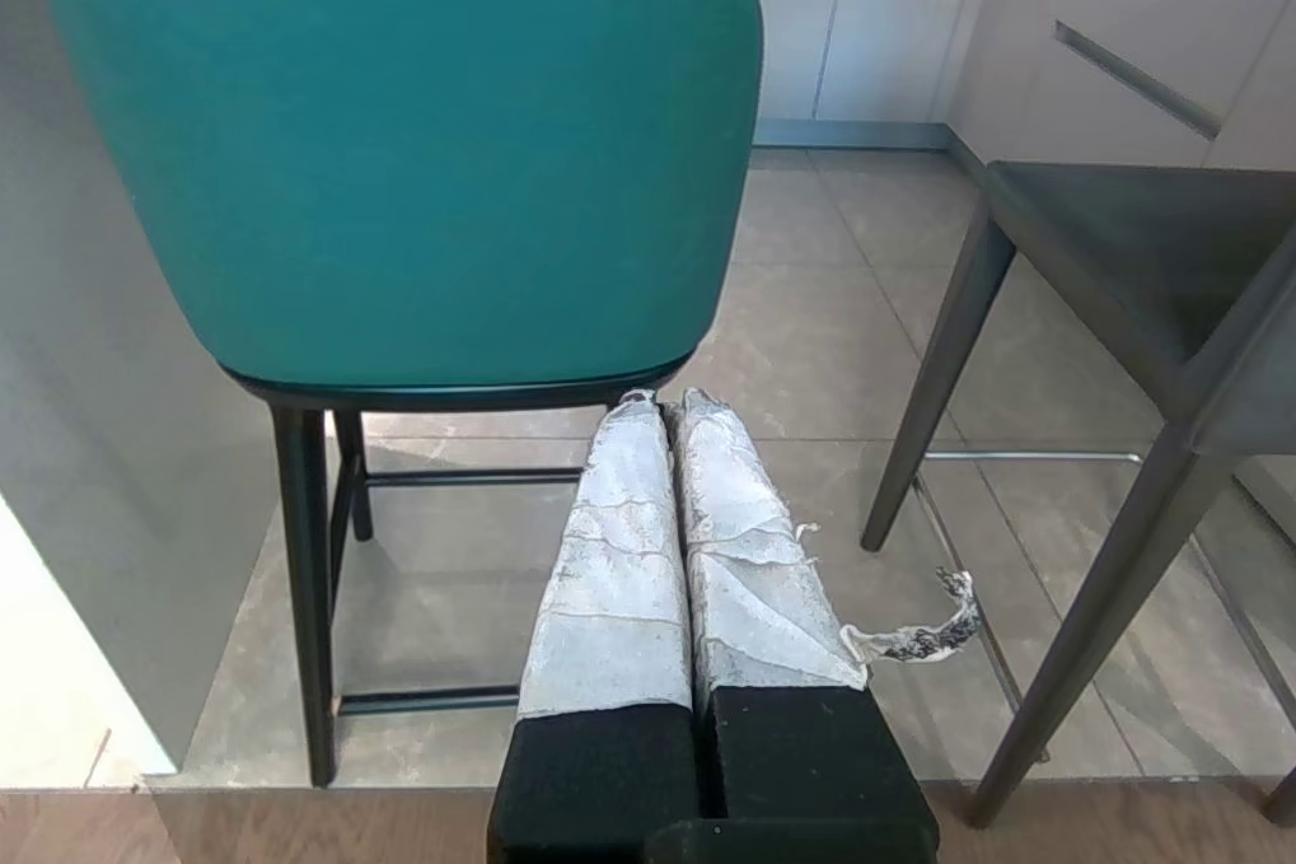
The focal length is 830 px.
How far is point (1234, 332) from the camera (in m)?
0.529
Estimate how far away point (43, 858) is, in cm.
85.0
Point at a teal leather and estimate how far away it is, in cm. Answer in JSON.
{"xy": [434, 173], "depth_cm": 43.0}
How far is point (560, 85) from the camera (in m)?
0.401
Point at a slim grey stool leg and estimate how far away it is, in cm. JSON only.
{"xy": [988, 250], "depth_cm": 86.1}
